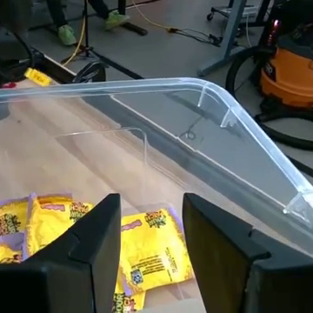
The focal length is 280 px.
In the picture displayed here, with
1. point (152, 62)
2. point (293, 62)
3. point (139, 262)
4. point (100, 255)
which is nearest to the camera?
point (100, 255)

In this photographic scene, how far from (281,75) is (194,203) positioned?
2123 millimetres

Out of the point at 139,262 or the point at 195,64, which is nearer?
the point at 139,262

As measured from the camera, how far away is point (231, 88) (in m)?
2.096

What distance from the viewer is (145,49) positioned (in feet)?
8.826

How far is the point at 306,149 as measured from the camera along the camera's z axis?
1840 mm

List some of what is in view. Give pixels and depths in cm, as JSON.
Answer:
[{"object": "orange vacuum", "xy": [311, 64], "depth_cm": 184.1}]

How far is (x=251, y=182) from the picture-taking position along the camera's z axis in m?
0.226

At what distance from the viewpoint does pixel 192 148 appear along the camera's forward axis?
0.307m

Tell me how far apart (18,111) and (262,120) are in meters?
1.949

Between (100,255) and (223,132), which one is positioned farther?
(223,132)

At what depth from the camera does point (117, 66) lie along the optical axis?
236.6cm

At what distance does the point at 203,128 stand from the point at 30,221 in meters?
0.182

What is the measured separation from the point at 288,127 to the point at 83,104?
198.6 cm

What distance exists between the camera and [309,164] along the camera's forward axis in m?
1.748

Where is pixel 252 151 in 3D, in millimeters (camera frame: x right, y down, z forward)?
(69, -4, 211)

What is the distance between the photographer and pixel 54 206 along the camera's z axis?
10.49 inches

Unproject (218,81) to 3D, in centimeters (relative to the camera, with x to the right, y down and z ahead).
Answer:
(48.7, -59.9, 232.7)
